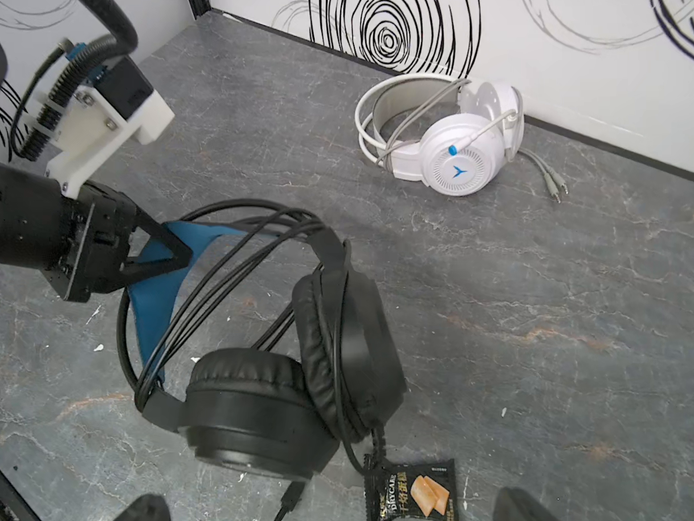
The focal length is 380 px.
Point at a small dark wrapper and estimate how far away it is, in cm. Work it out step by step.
Pixel: (390, 503)
Opposite edges: (365, 498), (458, 495)
Size in pixels = √((458 − 365)² + (498 − 495)²) = 93 px
Real size ≈ 7.9 cm
Distance from the camera = focal length × real size ÷ size in pixels = 380 × 7.9 ÷ 93 = 32.3 cm
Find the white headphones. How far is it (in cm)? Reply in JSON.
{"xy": [443, 168], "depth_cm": 45.1}
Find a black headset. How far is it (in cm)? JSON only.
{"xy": [269, 412], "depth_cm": 20.5}
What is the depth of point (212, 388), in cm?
21.2
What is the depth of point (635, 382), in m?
0.374
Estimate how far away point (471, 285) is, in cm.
43.8
